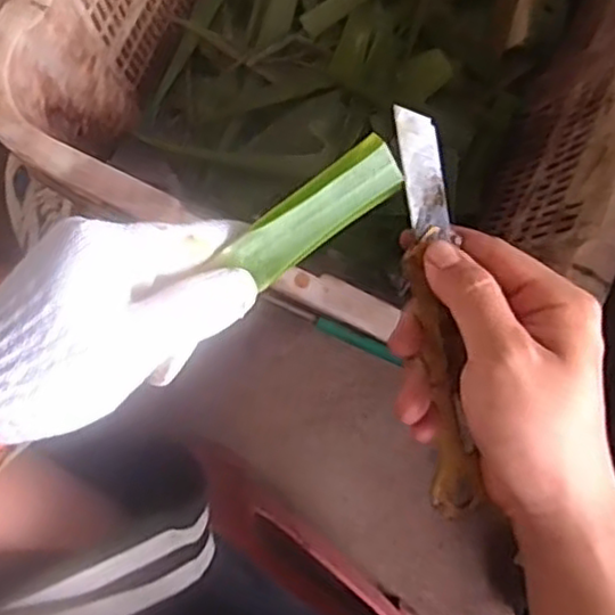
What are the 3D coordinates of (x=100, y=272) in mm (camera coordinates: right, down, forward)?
(-84, -15, 302)

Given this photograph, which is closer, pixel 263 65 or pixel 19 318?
pixel 19 318

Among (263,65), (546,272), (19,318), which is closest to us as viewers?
(19,318)

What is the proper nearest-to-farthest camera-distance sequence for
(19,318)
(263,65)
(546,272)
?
1. (19,318)
2. (546,272)
3. (263,65)

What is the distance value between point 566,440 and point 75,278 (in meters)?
0.205

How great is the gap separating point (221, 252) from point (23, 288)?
0.272 feet

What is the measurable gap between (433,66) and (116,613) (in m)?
0.622

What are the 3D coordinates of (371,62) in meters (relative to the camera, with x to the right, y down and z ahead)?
(0.071, -0.273, 0.803)

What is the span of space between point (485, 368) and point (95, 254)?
0.538ft

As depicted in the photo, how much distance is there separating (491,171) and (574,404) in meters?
0.571

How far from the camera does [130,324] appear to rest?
303mm

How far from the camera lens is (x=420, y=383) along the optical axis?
357 mm

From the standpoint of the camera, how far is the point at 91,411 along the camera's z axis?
0.315m

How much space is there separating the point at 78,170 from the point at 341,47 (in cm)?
39.8

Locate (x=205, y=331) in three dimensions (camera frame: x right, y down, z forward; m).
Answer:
(-0.044, 0.009, 0.326)

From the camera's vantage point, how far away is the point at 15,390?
29.0cm

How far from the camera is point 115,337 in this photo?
0.302m

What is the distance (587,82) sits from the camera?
720 mm

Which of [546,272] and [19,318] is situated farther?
[546,272]

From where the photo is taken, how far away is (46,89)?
594 mm

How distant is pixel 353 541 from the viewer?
0.906 m

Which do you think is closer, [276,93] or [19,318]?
[19,318]

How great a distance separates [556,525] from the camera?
0.325 m
